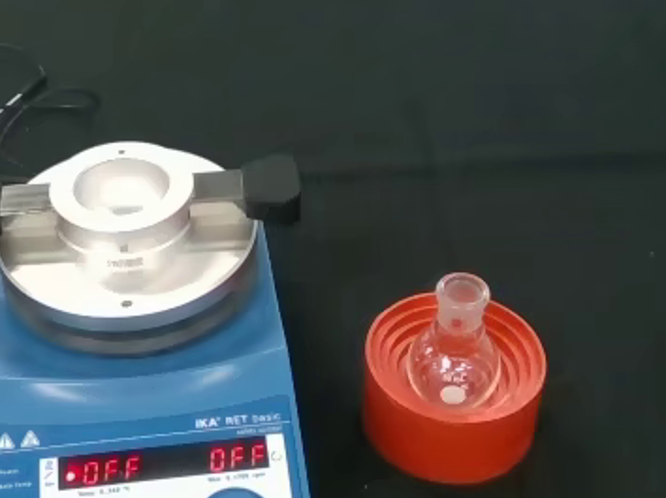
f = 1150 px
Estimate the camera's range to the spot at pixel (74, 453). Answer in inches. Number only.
21.8
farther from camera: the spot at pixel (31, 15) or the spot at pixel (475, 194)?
spot at pixel (31, 15)
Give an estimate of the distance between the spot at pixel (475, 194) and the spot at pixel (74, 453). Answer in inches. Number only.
14.1
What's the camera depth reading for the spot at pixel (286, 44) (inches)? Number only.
37.0
